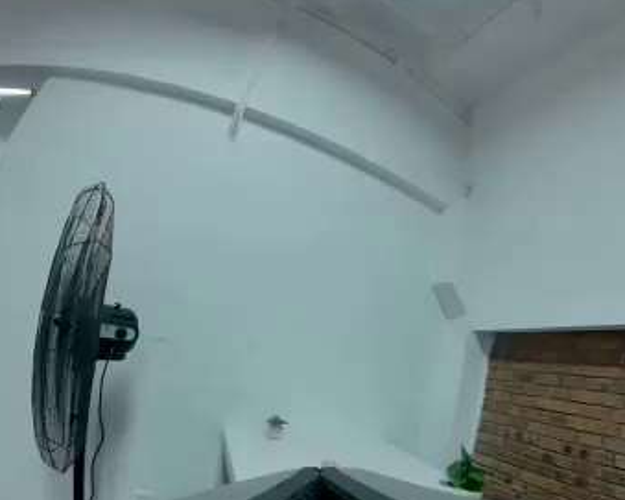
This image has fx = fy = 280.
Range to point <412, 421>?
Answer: Roughly 1.192 m
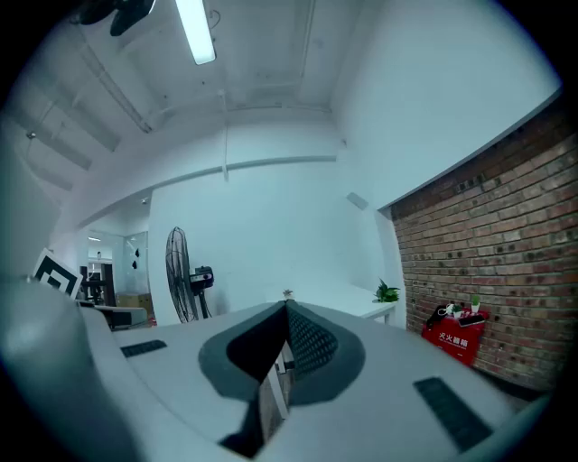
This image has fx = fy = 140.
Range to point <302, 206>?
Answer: Roughly 1.269 m
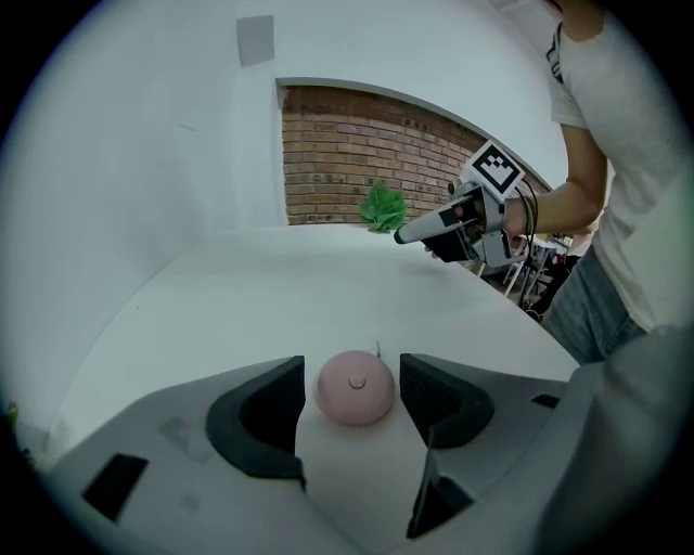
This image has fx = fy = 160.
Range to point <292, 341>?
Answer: Roughly 0.127 m
